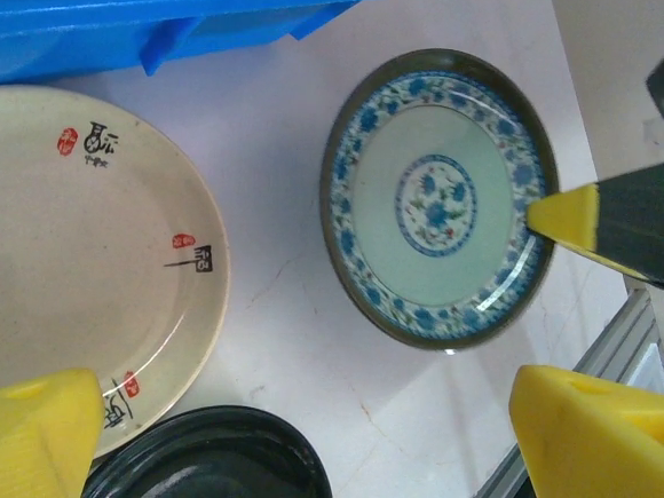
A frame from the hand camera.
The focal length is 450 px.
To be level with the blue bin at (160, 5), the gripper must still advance 3.1 inches.
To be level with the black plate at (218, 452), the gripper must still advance 2.9 inches.
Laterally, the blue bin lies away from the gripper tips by 1.7 inches to the left.
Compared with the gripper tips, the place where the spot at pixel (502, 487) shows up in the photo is lower.
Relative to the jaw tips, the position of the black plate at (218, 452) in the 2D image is lower.
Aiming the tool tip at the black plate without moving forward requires 1.6 inches to the left and 4.6 inches down.
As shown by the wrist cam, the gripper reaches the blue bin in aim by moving up.
